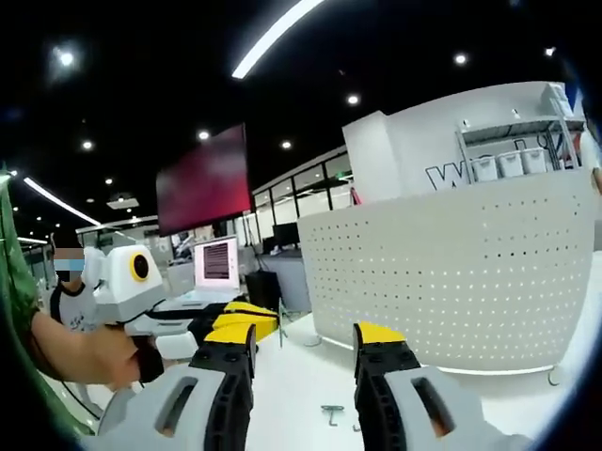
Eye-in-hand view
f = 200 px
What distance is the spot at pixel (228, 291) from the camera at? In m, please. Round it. 0.77 m
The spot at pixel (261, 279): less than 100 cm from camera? nope
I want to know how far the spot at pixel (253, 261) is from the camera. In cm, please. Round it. 304 cm
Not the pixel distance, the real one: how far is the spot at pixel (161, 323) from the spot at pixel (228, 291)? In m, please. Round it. 0.71 m
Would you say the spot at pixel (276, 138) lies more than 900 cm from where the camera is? nope
